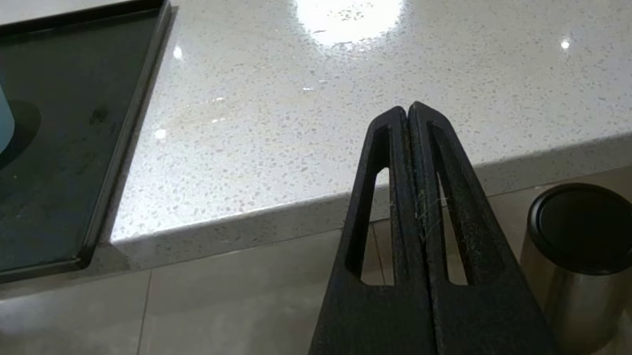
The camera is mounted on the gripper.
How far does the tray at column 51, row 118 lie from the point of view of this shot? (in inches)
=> 19.1 in
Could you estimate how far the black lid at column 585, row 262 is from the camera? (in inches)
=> 34.6 in
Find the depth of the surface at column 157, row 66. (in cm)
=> 52.2 cm
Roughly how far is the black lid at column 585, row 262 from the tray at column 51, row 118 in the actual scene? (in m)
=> 0.838 m
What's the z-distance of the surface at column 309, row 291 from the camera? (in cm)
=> 134.2 cm
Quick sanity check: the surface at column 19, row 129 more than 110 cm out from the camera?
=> nope
